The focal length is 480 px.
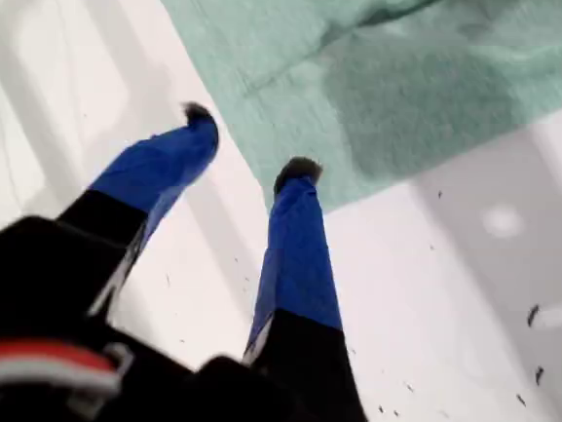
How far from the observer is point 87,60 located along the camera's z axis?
32.8cm

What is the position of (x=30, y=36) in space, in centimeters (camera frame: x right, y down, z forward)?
(-18.4, -12.9, 35.6)

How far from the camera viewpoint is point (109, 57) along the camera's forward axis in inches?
12.41

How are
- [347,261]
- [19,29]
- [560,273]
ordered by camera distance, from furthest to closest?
[19,29], [347,261], [560,273]

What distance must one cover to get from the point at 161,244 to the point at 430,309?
20.4cm

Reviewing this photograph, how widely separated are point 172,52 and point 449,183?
0.17 meters

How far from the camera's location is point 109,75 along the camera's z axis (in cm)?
32.0

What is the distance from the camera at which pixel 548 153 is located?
199 millimetres

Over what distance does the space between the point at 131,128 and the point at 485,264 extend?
233mm

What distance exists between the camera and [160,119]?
306 millimetres

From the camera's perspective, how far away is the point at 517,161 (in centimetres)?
20.6

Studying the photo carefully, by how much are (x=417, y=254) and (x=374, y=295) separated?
0.04m

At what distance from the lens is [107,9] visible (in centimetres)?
30.3

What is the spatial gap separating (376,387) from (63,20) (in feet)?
1.03

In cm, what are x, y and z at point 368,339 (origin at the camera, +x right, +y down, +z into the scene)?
(5.1, 7.5, 27.7)

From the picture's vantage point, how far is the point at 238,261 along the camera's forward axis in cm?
32.1

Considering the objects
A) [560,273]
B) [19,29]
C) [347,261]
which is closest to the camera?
[560,273]

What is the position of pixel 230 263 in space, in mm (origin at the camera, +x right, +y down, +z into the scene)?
(-35, 36, 326)

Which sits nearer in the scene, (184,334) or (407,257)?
(407,257)

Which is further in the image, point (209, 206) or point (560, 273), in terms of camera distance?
point (209, 206)

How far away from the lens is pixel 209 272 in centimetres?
34.1

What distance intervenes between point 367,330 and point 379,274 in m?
0.04
